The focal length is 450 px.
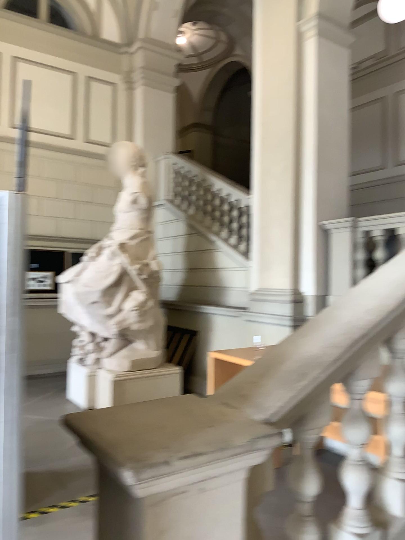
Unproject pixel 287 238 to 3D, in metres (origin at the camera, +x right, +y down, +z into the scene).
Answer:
(0.94, -0.28, 4.97)

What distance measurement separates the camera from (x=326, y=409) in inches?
57.9

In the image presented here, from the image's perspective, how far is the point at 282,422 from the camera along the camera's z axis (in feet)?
4.46

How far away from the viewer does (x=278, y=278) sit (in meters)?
4.95

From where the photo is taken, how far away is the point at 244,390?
141 centimetres

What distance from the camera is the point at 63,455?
3.98m

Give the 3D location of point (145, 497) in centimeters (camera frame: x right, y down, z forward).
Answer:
(-13, 53, 102)

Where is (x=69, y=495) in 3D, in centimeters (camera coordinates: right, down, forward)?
(-100, 176, 342)

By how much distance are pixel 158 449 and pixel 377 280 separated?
4.00ft

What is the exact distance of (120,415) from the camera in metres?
1.25

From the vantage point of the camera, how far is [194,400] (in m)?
1.39

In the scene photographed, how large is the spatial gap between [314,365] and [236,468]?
1.44 feet

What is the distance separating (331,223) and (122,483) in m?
4.25

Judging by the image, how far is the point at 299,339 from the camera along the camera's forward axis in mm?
1599

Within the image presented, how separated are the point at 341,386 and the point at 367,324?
0.23m

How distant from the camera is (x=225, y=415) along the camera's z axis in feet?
4.12
